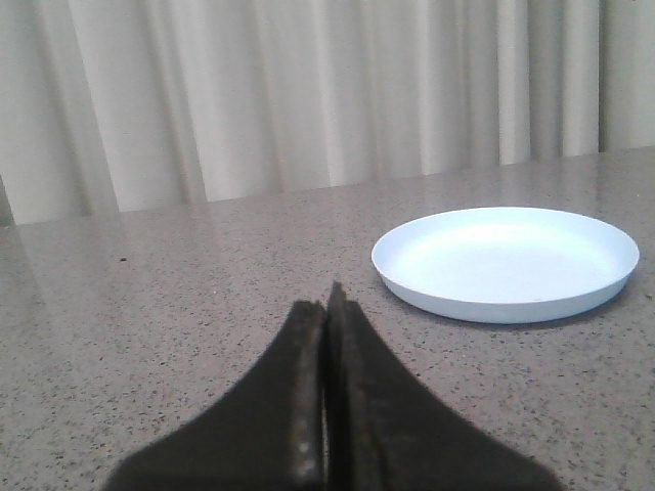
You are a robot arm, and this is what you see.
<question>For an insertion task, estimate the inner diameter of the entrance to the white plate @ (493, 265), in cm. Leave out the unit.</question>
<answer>17.8</answer>
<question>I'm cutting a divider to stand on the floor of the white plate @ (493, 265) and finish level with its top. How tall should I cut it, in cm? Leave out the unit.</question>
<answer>1.9</answer>
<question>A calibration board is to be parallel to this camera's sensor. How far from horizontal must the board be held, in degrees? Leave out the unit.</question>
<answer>70</answer>
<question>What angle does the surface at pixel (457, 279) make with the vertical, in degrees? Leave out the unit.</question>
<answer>89</answer>
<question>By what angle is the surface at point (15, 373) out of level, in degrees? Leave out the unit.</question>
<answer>0</answer>
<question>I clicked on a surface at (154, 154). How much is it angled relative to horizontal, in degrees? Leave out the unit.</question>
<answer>87</answer>
